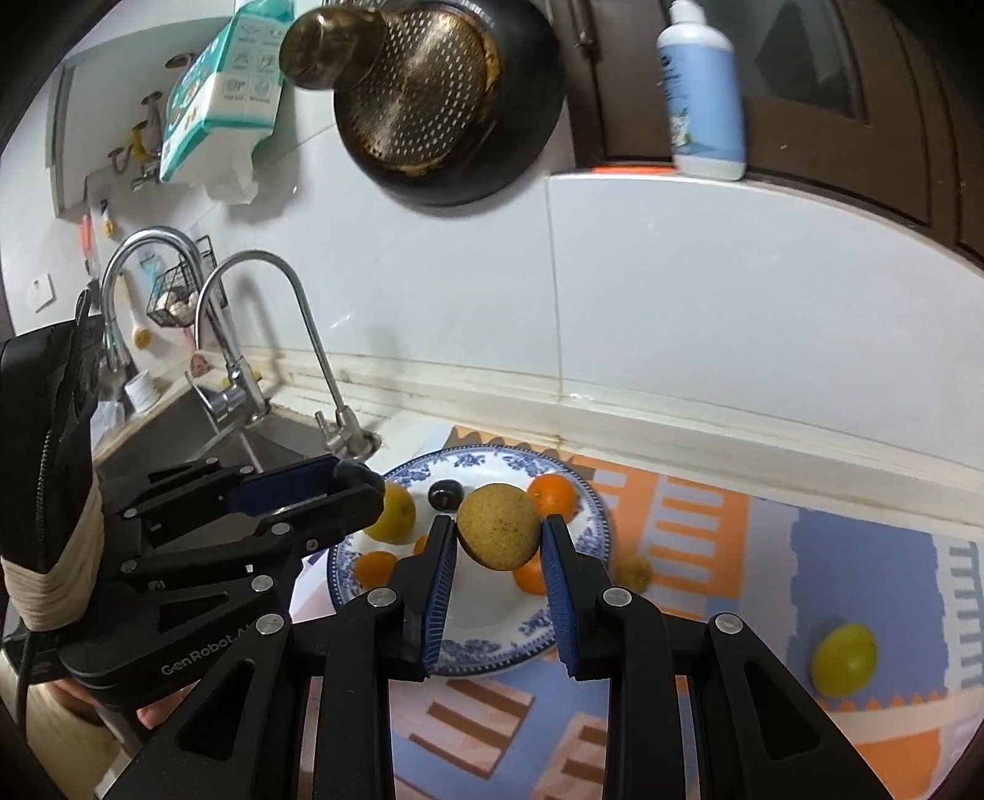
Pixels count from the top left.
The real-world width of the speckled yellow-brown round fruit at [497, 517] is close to 2.5 centimetres.
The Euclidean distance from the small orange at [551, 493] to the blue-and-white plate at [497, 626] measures 10.4 centimetres.
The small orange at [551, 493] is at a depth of 27.4 centimetres.
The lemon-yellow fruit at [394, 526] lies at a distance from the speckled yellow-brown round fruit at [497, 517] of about 18.7 centimetres.
